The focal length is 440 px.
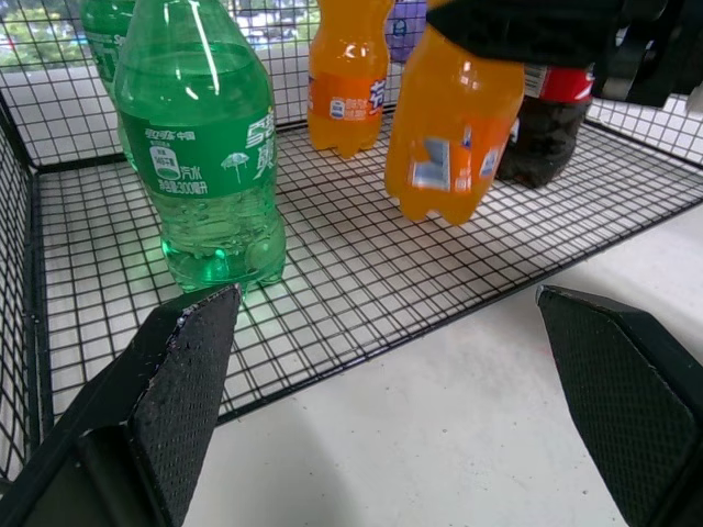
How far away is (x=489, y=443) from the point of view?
0.571 feet

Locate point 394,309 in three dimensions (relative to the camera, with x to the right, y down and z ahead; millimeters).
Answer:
(24, 24, 232)

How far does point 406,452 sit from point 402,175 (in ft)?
0.50

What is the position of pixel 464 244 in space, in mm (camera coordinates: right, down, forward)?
(73, -13, 279)

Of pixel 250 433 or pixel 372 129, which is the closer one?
pixel 250 433

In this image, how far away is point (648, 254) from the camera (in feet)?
0.91

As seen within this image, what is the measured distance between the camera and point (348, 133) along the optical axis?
350 mm

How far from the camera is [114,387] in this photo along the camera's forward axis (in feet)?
0.20

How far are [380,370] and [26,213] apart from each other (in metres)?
0.27

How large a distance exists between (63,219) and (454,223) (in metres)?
0.26

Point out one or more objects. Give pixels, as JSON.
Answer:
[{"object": "mesh floor", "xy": [331, 276]}]

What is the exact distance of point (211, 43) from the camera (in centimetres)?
16.5

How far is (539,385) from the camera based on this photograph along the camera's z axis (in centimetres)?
19.6

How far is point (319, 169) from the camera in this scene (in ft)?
1.17

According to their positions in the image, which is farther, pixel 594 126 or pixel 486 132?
pixel 594 126

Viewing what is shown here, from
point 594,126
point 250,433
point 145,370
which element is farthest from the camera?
point 594,126

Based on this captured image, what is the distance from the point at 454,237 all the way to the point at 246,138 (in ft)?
0.52

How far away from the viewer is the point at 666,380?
0.06m
